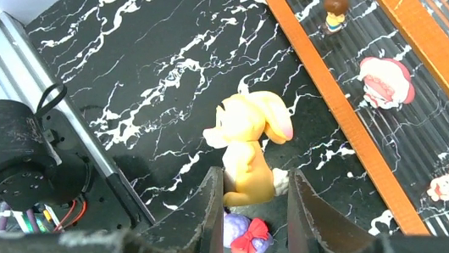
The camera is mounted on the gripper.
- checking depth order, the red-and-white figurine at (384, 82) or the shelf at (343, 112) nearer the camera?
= red-and-white figurine
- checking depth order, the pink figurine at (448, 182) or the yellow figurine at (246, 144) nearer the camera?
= yellow figurine
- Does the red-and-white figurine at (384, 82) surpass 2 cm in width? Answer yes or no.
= yes
